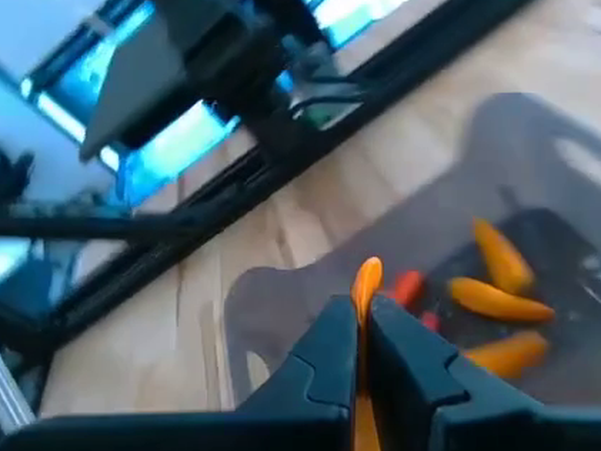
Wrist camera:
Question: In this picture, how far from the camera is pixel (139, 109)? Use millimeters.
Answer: Around 736 millimeters

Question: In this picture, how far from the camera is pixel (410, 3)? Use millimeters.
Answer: Around 537 millimeters

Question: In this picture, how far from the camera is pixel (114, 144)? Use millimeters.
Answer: Around 768 millimeters

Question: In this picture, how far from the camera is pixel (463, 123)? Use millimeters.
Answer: Around 368 millimeters

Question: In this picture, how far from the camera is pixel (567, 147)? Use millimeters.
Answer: Around 216 millimeters

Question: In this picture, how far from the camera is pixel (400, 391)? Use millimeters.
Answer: Around 73 millimeters

